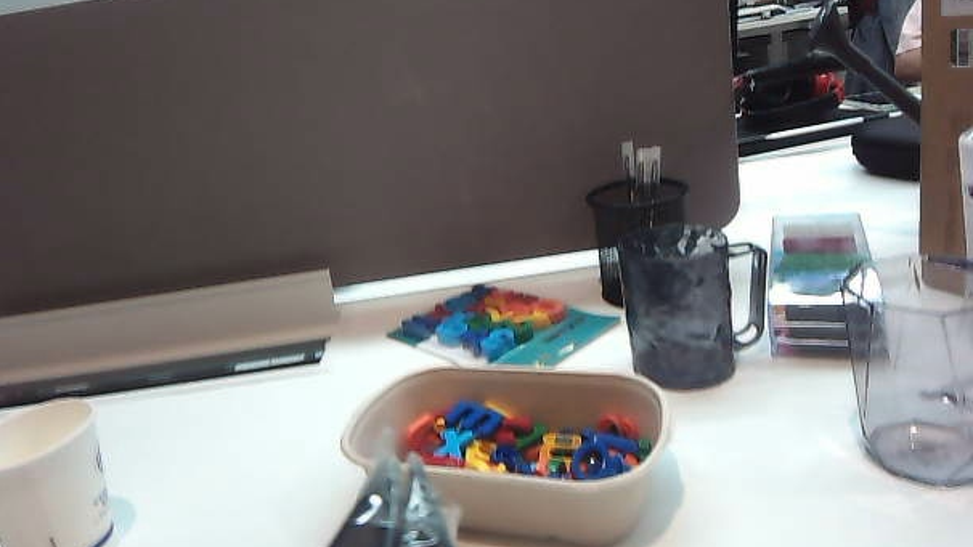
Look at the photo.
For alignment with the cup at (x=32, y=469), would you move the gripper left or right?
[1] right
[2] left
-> 2
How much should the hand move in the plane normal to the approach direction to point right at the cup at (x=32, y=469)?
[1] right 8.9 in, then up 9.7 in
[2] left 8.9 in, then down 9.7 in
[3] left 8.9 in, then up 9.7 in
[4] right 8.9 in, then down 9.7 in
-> 2
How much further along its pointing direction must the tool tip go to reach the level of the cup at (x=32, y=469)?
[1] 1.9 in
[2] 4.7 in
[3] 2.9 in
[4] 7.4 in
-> 4
